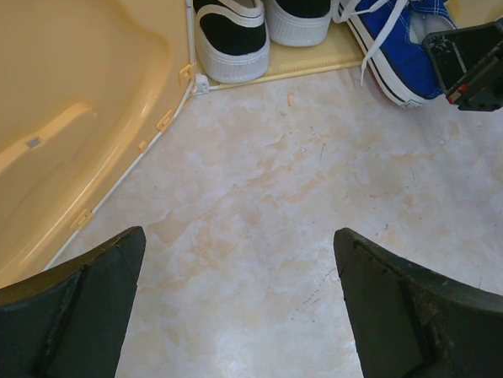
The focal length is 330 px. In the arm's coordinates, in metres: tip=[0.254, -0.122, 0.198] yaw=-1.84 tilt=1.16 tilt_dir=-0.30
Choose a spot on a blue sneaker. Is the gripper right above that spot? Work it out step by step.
Blue sneaker: at (389, 23)
Where the gripper would land: (226, 267)
Offset right in the picture ≈ 0.165 m
Offset up in the picture ≈ 0.247 m
Picture right, in the arm's axes = (cos(yaw), sin(yaw)) = (cos(-1.84), sin(-1.84)) = (-0.266, -0.964)
Picture up, in the arm's axes = (-sin(yaw), cos(yaw)) = (0.964, -0.266)
Move = offset right × picture right + offset up × picture up = 0.165 × (-0.266, -0.964) + 0.247 × (0.964, -0.266) = (0.194, -0.225) m
Target = tip + move = (0.254, -0.122) + (0.194, -0.225) = (0.448, -0.347) m
Length of the move = √(0.194² + (-0.225)²) = 0.297 m
Lined up (within 0.02 m)? 0.297 ≥ 0.02, so no
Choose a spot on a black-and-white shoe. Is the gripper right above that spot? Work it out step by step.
Black-and-white shoe: at (232, 37)
Where the gripper would land: (226, 267)
Offset right in the picture ≈ 0.000 m
Offset up in the picture ≈ 0.208 m
Picture right, in the arm's axes = (cos(yaw), sin(yaw)) = (cos(-1.84), sin(-1.84)) = (-0.266, -0.964)
Picture up, in the arm's axes = (-sin(yaw), cos(yaw)) = (0.964, -0.266)
Move = offset right × picture right + offset up × picture up = 0.000 × (-0.266, -0.964) + 0.208 × (0.964, -0.266) = (0.201, -0.055) m
Target = tip + move = (0.254, -0.122) + (0.201, -0.055) = (0.455, -0.177) m
Length of the move = √(0.201² + (-0.055)²) = 0.208 m
Lined up (within 0.02 m)? 0.208 ≥ 0.02, so no
